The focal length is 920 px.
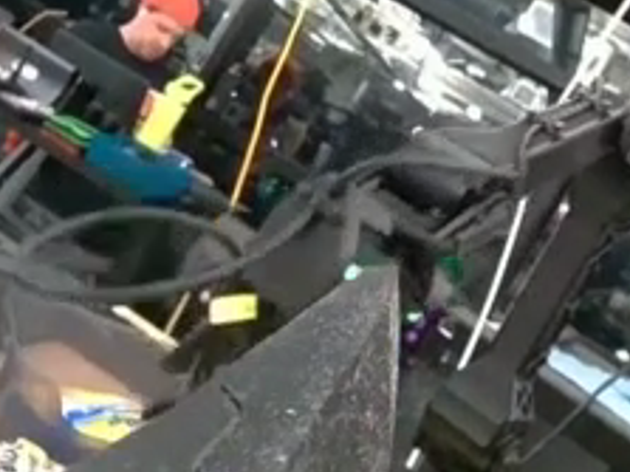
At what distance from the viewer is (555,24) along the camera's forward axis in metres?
3.368

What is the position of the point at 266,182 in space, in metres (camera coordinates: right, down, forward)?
(-0.171, -0.212, 3.574)

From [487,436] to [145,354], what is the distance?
0.282 meters

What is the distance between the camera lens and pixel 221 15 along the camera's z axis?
342.1cm

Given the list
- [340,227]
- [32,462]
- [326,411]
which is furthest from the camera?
[32,462]

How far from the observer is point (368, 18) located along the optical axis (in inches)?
137.76

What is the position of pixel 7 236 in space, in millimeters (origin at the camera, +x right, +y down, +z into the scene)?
(-948, -11, 3055)

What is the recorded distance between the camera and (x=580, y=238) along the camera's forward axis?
71.7cm

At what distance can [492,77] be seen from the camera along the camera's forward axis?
3.436m

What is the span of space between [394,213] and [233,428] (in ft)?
1.575

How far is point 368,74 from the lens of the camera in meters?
3.517

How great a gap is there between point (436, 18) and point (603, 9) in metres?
0.638

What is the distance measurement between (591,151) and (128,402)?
1.279ft

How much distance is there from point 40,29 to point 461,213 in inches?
83.48

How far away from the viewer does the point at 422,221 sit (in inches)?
21.77

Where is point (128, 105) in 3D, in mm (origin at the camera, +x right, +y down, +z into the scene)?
(-469, -339, 2425)

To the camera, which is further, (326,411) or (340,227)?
(340,227)

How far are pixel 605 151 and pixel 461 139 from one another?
0.438 ft

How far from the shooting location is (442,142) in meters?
0.596

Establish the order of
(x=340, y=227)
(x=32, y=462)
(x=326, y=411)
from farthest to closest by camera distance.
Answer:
(x=32, y=462), (x=340, y=227), (x=326, y=411)

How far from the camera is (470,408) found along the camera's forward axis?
2.446 ft

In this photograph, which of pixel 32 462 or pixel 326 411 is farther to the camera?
pixel 32 462
